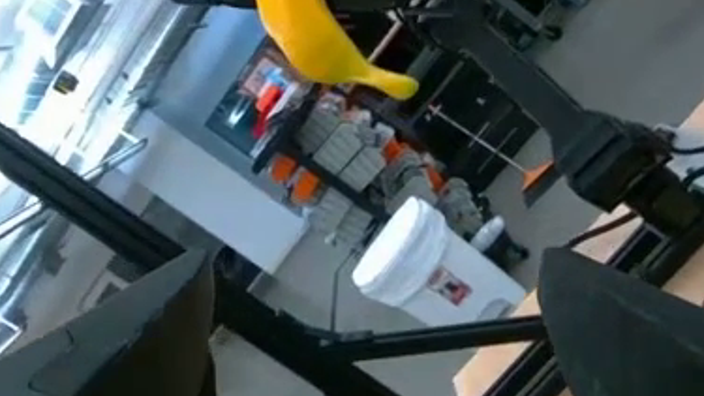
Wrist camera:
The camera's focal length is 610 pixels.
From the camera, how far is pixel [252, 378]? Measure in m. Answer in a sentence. Along the camera's viewing axis, pixel [252, 378] is 5.22 meters out.
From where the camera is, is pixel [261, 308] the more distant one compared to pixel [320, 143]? no
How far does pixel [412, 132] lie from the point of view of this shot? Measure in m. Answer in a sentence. Looking through the camera, pixel [412, 132] is about 4.14 meters away.
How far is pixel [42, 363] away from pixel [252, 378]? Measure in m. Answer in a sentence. Pixel [252, 378] lies at a distance from pixel [42, 363] of about 5.43 meters.
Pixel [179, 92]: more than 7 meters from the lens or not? no
